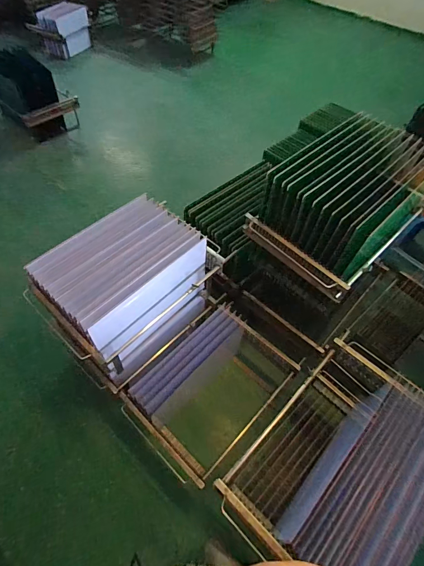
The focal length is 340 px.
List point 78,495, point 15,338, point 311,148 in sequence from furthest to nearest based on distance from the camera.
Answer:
point 15,338 → point 78,495 → point 311,148

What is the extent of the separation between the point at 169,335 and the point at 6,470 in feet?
2.529

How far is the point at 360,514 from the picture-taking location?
0.725 metres

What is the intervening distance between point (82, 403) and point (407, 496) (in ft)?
3.748

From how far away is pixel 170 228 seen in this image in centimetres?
118.5

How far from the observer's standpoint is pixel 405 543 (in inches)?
28.17

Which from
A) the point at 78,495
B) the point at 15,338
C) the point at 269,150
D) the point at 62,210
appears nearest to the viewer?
the point at 78,495

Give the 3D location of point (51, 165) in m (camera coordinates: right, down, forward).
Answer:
(-1.106, -0.813, 2.333)

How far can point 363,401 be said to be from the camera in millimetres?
1264

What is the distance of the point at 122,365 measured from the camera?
114.8cm

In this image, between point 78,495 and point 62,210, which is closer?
point 78,495

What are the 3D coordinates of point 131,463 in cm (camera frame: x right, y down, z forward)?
(-30.9, 69.2, 130.1)

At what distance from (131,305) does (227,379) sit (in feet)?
2.014

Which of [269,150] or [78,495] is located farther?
[269,150]

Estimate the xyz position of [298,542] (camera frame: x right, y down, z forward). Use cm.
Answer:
(18.3, 54.5, 71.2)

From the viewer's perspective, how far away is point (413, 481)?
2.589ft

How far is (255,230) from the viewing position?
3.878ft

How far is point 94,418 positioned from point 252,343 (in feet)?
2.365

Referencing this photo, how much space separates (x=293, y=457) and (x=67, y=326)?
2.729 ft

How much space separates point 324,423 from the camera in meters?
1.153

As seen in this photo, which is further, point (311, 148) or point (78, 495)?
point (78, 495)

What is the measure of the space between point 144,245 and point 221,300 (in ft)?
1.531

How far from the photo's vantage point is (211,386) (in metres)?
1.476
